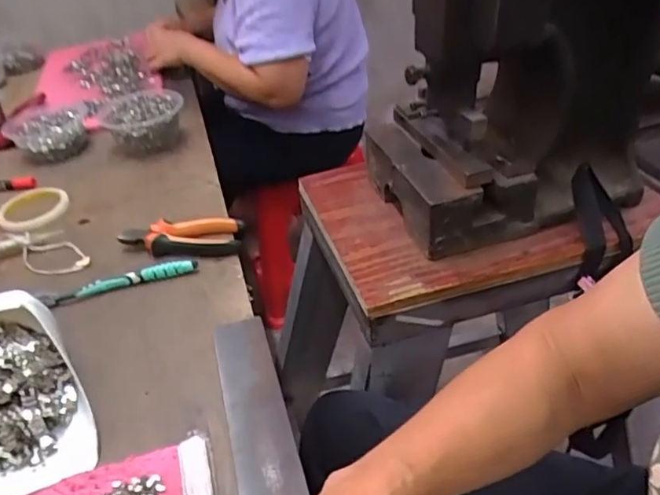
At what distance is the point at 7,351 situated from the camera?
449 millimetres

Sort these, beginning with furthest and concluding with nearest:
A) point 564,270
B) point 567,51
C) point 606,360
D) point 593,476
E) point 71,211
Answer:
point 71,211 → point 564,270 → point 567,51 → point 593,476 → point 606,360

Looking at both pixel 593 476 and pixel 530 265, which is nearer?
pixel 593 476

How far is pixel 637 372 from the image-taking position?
14.96 inches

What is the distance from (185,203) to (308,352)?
39.8cm

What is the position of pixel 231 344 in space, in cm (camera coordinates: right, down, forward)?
(-9.3, 9.1, 50.3)

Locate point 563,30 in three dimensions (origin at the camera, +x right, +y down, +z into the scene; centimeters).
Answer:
(23.9, -22.4, 57.9)

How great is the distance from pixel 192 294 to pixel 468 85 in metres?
0.380

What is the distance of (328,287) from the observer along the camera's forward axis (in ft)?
2.857

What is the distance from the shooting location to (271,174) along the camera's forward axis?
4.149 ft

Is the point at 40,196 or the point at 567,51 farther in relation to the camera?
the point at 40,196

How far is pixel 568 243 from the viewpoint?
65.0 cm

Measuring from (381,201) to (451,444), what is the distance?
0.441 meters

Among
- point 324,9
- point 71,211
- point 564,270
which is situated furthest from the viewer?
point 324,9

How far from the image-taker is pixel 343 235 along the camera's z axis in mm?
697

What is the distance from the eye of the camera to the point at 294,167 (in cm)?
129.4

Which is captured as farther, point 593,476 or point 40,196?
point 40,196

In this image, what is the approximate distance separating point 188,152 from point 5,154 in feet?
1.123

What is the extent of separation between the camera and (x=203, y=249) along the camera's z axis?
618 millimetres

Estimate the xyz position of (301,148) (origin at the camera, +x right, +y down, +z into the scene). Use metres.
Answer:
(-0.069, -0.232, 1.270)

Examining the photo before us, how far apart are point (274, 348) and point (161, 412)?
3.018 ft

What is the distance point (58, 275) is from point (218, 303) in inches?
8.61

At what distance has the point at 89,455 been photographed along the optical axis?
421 mm
